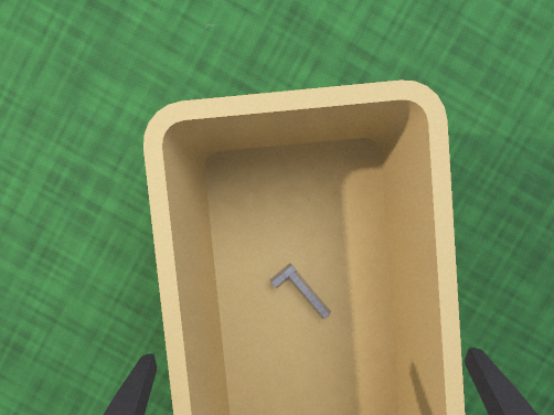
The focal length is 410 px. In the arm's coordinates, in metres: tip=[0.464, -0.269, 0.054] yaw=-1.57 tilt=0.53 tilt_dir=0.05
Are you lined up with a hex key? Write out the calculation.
Hex key: at (301, 288)
Going straight down, the gripper lands at: (300, 286)
Offset right in the picture ~ 0.001 m
Offset up in the picture ~ -0.001 m
Picture right, in the arm's axes = (cos(yaw), sin(yaw)) = (cos(-1.57), sin(-1.57)) = (0.001, -1.000)
Picture up, in the arm's axes = (-sin(yaw), cos(yaw)) = (1.000, 0.001)
Move = offset right * picture right + offset up * picture up = 0.001 * (0.001, -1.000) + (-0.001) * (1.000, 0.001) = (-0.001, -0.001) m
Goal = tip + move = (0.464, -0.269) + (-0.001, -0.001) = (0.463, -0.270) m
Distance to move = sqrt((-0.001)**2 + (-0.001)**2) = 0.001 m
Lined up (within 0.02 m)? 0.001 < 0.02, so yes
